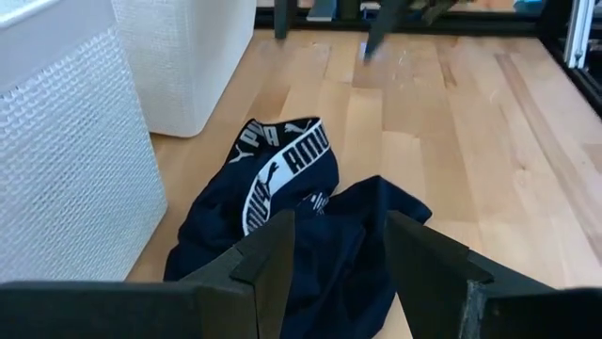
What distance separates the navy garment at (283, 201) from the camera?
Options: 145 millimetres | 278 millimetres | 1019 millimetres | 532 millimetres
278 millimetres
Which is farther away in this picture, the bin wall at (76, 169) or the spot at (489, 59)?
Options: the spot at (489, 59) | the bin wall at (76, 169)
the spot at (489, 59)
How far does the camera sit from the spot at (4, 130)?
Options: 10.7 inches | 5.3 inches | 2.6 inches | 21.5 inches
5.3 inches
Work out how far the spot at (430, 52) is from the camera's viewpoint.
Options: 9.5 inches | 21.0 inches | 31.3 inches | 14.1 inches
21.0 inches
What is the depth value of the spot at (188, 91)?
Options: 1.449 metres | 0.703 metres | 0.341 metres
0.341 metres
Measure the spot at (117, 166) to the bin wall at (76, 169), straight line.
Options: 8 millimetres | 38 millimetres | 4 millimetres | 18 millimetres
38 millimetres
